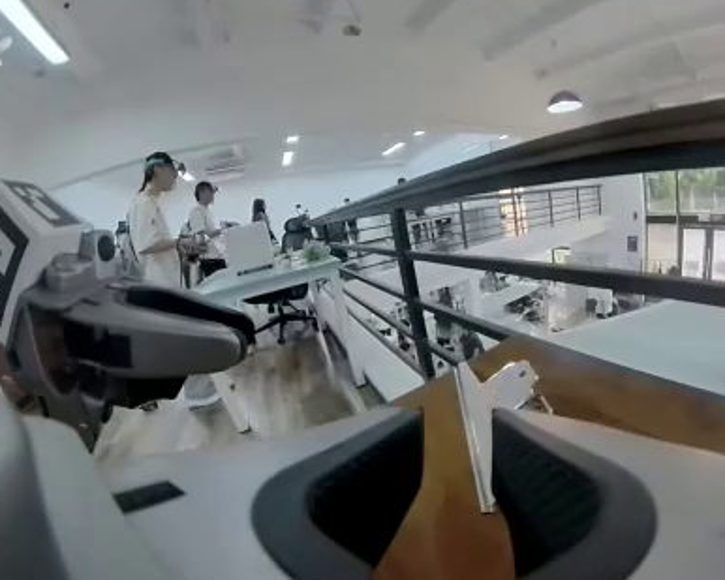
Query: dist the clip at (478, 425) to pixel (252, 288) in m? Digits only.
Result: 1.35
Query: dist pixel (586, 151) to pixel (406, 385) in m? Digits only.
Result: 1.41
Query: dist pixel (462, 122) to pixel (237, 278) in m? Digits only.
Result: 4.36
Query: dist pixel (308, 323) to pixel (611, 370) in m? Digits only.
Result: 3.06
